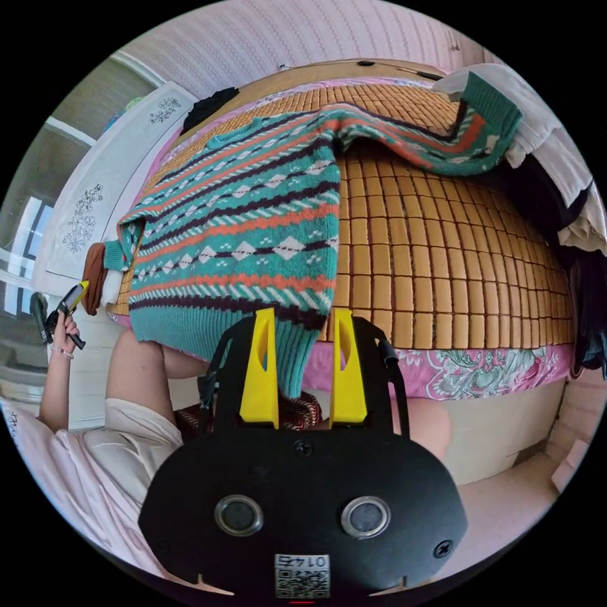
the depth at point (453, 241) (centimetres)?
18.0cm
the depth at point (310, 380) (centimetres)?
24.5cm
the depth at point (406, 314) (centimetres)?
19.2cm
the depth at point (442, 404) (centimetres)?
18.5cm
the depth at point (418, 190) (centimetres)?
20.3cm
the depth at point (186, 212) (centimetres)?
32.4cm
